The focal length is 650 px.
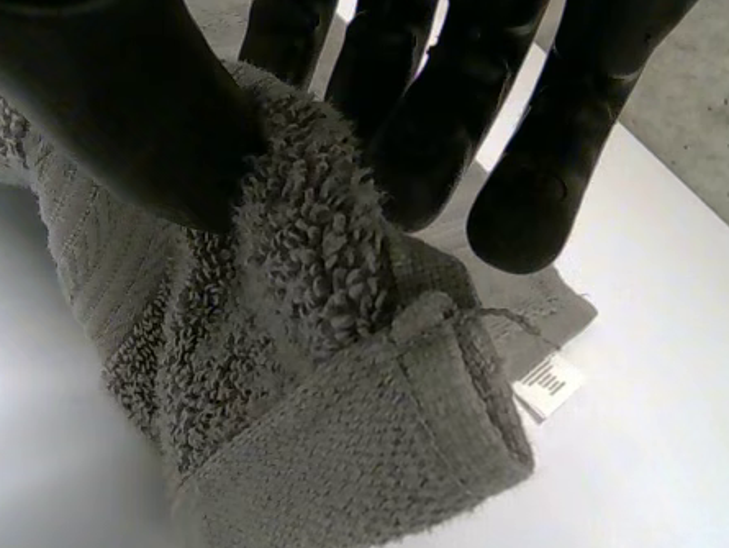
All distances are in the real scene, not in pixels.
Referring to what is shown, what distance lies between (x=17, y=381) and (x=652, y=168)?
0.592 m

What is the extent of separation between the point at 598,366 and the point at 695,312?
0.513ft

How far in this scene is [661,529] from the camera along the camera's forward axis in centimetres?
30.1

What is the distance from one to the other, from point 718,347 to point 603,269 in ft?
0.317

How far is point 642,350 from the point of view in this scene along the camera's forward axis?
0.391 metres

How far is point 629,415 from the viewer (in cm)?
34.1

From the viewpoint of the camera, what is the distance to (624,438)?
32.7 centimetres

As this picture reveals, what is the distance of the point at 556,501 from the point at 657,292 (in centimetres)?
22.8

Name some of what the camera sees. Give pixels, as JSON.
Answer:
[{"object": "small white label", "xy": [546, 381]}, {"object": "towel", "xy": [338, 445]}]

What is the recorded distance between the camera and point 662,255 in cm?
50.3

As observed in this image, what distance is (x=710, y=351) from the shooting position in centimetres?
43.7

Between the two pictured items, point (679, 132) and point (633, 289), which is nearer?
point (633, 289)

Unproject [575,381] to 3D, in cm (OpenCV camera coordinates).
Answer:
(10.6, 5.5, 33.6)

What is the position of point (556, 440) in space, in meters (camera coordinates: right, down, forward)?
(0.087, 0.076, 0.301)

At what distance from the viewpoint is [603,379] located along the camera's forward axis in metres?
0.349

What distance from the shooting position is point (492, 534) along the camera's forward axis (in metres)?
0.250
